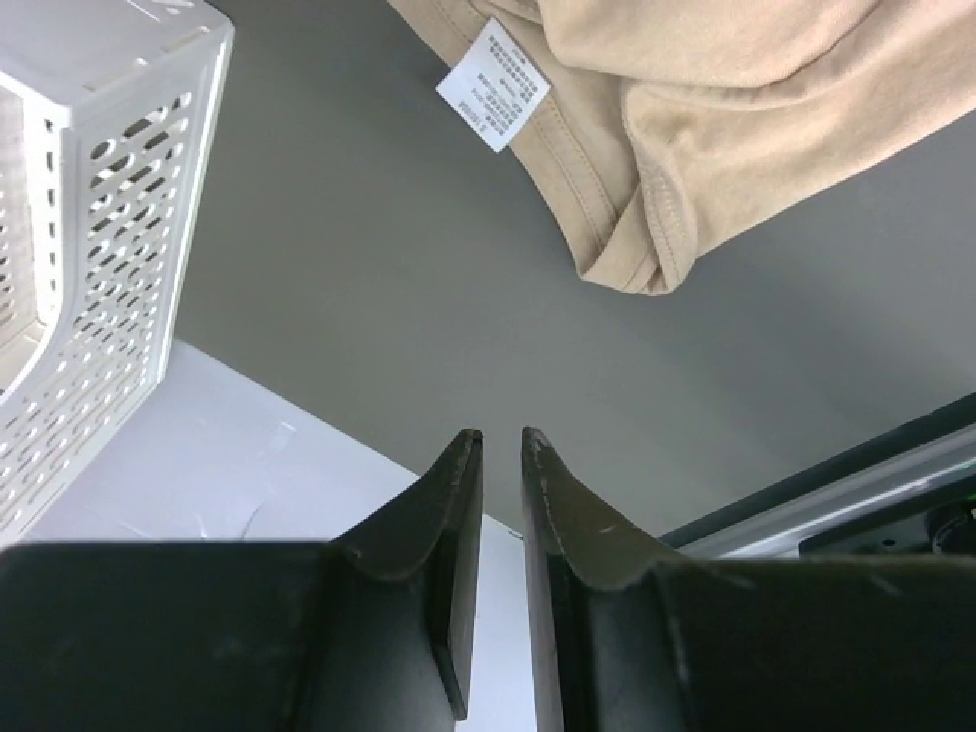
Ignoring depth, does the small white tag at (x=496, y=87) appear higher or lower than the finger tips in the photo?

The small white tag at (x=496, y=87) is higher in the photo.

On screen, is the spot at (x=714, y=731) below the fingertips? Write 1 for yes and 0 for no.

1.

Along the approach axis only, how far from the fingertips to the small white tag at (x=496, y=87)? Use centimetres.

About 12.1 centimetres along the axis.

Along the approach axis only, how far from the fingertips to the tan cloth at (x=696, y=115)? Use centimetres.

About 11.1 centimetres along the axis.

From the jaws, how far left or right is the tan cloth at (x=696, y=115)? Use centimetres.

Roughly 6.5 centimetres right for the tan cloth at (x=696, y=115).

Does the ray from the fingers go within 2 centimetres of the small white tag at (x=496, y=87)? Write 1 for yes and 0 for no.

0

